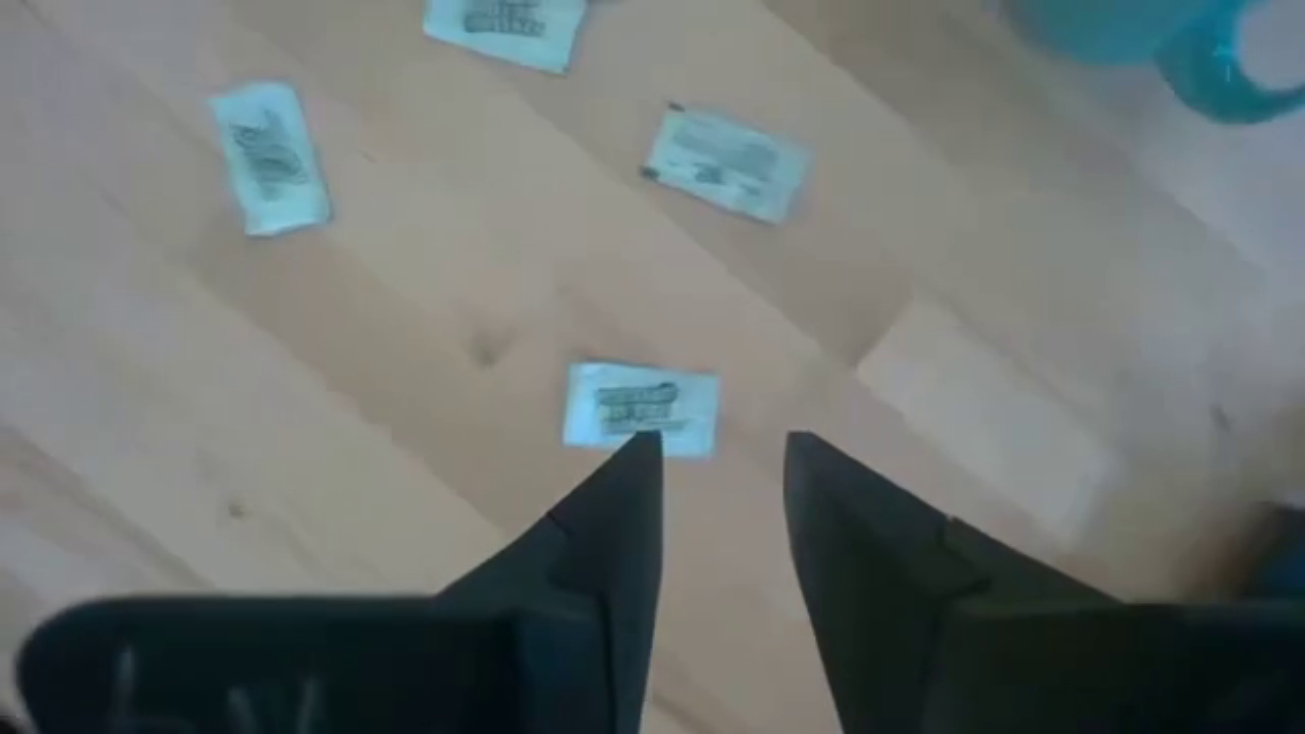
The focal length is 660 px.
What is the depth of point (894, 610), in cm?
6.7
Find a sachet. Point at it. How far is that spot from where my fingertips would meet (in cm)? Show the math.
Where the fingertips would meet: pixel (716, 480), depth ~ 10.9 cm
Sachet: pixel (641, 408), depth ~ 26.8 cm
Ahead = object depth - fingertip depth = 26.8 - 10.9 = 15.9 cm
Right of the fingertips ~ -1.5 cm
Down from the fingertips ~ -0.2 cm
Straight-line distance = sqrt(ahead**2 + right**2 + down**2) = sqrt(15.9**2 + (-1.5)**2 + (-0.2)**2) = 16.0 cm
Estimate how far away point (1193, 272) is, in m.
0.27
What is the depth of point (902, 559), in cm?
6.6
